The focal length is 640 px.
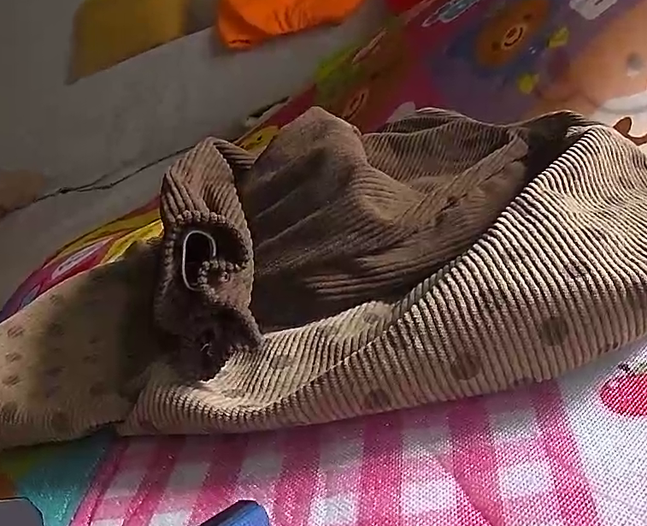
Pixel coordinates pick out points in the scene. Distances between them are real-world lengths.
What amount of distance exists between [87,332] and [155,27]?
1.40 m

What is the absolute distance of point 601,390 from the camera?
8.14 inches

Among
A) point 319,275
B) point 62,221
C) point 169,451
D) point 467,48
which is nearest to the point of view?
point 169,451

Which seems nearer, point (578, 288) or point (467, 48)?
point (578, 288)

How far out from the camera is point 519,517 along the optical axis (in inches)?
6.58

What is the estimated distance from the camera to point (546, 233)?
22.8 cm

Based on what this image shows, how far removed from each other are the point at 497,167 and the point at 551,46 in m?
0.19

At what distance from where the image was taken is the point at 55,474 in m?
0.26

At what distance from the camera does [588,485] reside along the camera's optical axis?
16.9 cm

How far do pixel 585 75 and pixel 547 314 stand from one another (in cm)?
29.2

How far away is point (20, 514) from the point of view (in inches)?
6.75

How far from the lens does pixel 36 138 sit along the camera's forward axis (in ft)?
5.58

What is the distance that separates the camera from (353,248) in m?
0.29

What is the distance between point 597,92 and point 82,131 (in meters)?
1.48

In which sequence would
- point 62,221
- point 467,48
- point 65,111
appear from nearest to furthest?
1. point 467,48
2. point 62,221
3. point 65,111

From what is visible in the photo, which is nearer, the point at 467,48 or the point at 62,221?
the point at 467,48

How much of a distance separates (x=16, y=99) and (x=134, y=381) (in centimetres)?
200.1

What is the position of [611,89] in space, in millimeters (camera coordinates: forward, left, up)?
(394, -188, 124)

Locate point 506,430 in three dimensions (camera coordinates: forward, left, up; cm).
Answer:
(20.4, -6.1, -5.6)

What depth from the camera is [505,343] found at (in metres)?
0.20

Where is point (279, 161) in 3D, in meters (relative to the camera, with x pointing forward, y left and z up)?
(0.325, 0.024, 0.052)

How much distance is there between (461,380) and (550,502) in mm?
53

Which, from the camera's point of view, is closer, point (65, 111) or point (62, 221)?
point (62, 221)
